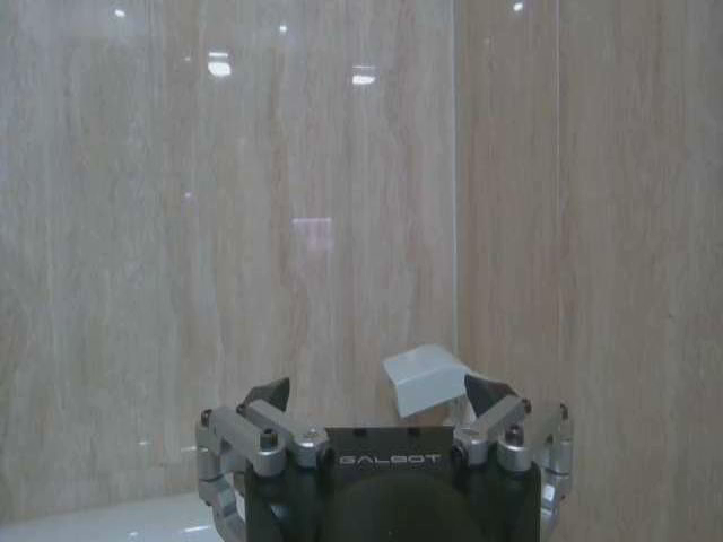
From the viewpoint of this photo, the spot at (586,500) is 37.5cm away.
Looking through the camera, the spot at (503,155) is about 51.2cm away.
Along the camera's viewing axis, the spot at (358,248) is 60.9cm out.
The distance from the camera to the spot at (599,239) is 35.7cm.
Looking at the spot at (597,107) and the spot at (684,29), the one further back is the spot at (597,107).
